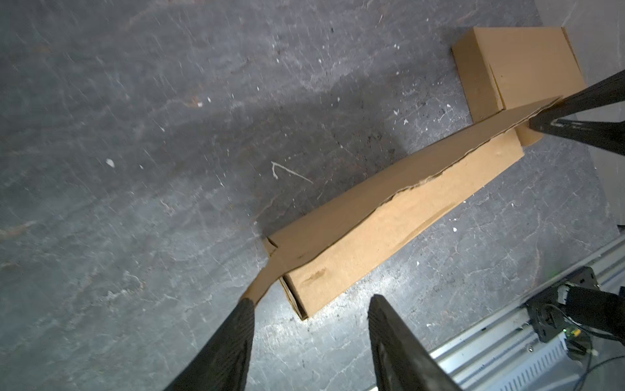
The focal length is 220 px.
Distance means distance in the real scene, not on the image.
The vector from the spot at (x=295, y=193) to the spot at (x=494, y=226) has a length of 39 cm.
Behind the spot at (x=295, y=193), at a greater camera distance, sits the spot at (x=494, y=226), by 9 cm.
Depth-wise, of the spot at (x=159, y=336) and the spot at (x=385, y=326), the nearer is the spot at (x=385, y=326).
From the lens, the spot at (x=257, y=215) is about 31 cm away.
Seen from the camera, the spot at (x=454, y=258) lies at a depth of 39 cm.
